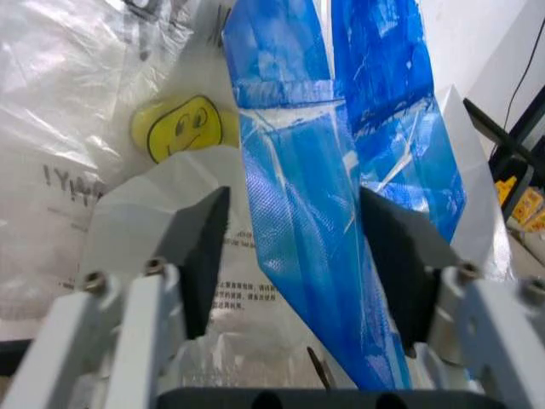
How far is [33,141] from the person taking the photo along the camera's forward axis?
0.221 metres

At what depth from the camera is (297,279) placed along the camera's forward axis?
0.123 metres

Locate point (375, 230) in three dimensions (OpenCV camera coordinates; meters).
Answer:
(0.046, 0.007, 0.120)

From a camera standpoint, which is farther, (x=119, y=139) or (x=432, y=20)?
(x=432, y=20)

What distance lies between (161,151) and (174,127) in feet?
0.071

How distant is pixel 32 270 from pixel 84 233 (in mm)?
56

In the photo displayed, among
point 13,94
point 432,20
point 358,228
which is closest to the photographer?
point 358,228

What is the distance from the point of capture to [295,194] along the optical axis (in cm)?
12.5

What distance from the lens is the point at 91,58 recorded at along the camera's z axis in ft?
0.717

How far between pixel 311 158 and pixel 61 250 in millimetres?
253

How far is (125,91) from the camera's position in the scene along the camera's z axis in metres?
0.234

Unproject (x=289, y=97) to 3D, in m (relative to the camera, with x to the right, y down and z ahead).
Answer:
(0.010, -0.040, 0.132)

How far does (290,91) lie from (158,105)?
16.3 centimetres

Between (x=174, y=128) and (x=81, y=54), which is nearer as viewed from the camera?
(x=81, y=54)

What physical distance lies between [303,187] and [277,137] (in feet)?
0.071

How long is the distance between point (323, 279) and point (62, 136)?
0.231 meters

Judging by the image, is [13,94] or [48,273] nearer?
[13,94]

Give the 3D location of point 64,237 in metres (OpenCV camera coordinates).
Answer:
(-0.188, 0.020, 0.252)

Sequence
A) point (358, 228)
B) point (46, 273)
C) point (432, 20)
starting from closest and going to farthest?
point (358, 228), point (46, 273), point (432, 20)

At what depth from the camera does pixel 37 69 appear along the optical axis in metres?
0.209

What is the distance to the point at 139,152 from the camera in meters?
0.251

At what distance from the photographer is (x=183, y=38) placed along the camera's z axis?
0.790ft

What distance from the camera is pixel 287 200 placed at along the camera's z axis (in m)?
0.125
